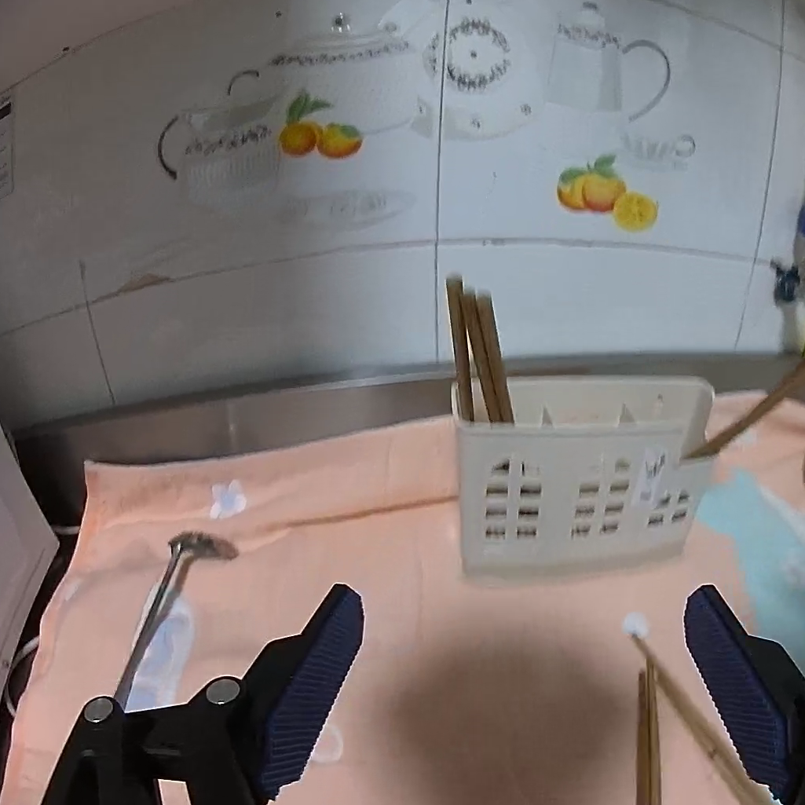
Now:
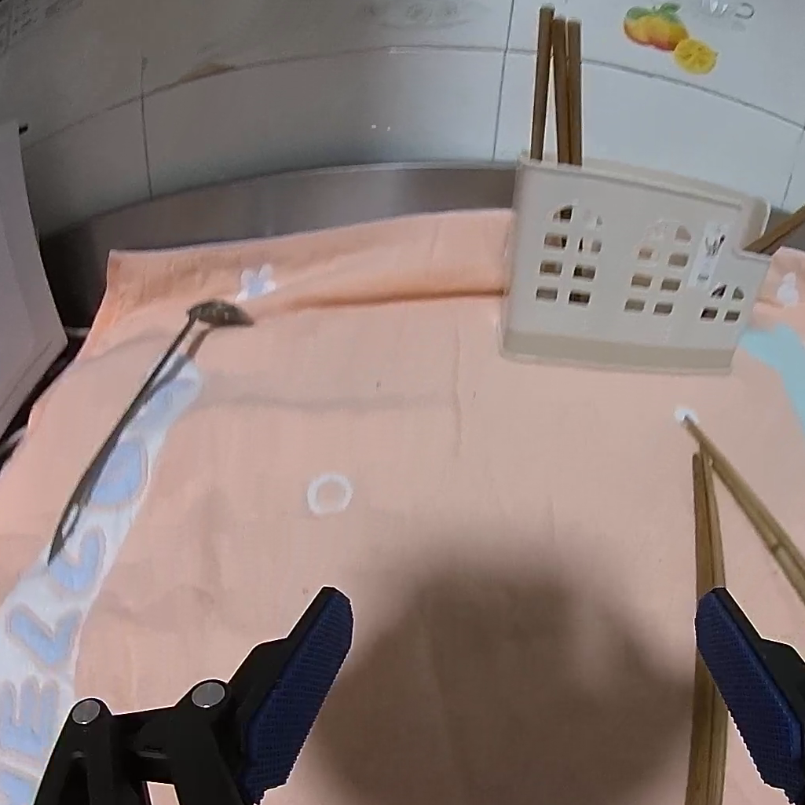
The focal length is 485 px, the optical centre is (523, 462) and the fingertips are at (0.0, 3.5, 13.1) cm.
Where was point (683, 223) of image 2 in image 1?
[621, 455]
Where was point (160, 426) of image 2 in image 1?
[167, 676]
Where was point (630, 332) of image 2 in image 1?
[579, 551]
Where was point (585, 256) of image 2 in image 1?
[527, 499]
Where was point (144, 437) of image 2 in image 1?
[156, 687]
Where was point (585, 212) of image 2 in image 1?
[522, 463]
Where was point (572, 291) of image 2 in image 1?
[519, 528]
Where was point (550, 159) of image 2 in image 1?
[482, 420]
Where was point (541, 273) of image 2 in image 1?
[487, 517]
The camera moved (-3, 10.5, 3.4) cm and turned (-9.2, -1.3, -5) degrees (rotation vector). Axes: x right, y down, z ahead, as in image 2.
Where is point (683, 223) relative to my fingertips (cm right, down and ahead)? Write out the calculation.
Match in image 1: (621, 455)
Lens distortion: too large to triangulate
Depth ≈ 27.0 cm
Right of the camera ≈ 10.2 cm
Down from the camera ≈ -15.2 cm
Offset = (right, down, depth) - fingertips = (10.2, -15.2, 27.0) - (0.0, 3.5, 13.1) = (10.2, -18.7, 13.9) cm
Would the fingertips close on that exact spot? no
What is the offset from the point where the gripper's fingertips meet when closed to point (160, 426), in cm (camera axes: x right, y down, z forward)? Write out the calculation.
Match in image 1: (167, 676)
Lens distortion: too large to triangulate
Depth ≈ 23.1 cm
Right of the camera ≈ -21.9 cm
Down from the camera ≈ -2.2 cm
Offset = (right, down, depth) - fingertips = (-21.9, -2.2, 23.1) - (0.0, 3.5, 13.1) = (-21.9, -5.7, 10.0) cm
Would the fingertips close on that exact spot? no
